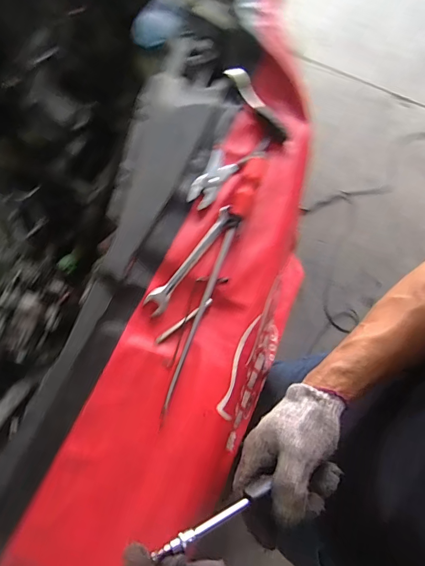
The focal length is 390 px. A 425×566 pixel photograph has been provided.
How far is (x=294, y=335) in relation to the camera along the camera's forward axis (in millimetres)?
1472

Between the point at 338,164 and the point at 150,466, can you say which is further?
the point at 338,164

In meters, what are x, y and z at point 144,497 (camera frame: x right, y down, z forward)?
(-0.090, 0.285, 0.519)

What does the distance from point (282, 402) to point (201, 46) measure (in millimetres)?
618

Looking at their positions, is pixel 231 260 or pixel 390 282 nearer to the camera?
pixel 231 260

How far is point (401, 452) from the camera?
35.1cm

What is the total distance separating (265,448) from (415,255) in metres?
1.685

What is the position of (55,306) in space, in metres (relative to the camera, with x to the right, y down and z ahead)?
(-0.273, 0.041, 0.676)

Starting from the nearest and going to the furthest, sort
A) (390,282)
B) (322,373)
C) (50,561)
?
(322,373) → (50,561) → (390,282)

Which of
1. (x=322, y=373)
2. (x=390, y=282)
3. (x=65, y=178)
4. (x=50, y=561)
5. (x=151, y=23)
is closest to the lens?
(x=322, y=373)

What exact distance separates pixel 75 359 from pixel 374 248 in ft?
5.032

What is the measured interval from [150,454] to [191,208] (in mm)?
354

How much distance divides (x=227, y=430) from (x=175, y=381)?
0.339 ft

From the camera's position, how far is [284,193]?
660mm

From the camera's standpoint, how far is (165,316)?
55.9cm

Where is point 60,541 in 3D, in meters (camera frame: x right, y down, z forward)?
(-0.190, 0.322, 0.485)

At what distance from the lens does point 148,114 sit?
23.63 inches

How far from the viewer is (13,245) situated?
1.993 ft

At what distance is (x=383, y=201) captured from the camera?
178.8 centimetres

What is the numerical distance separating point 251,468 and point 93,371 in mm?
261

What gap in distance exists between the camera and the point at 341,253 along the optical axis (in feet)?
5.498

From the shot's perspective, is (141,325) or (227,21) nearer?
(141,325)

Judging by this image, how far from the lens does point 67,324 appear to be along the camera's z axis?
87.0 cm
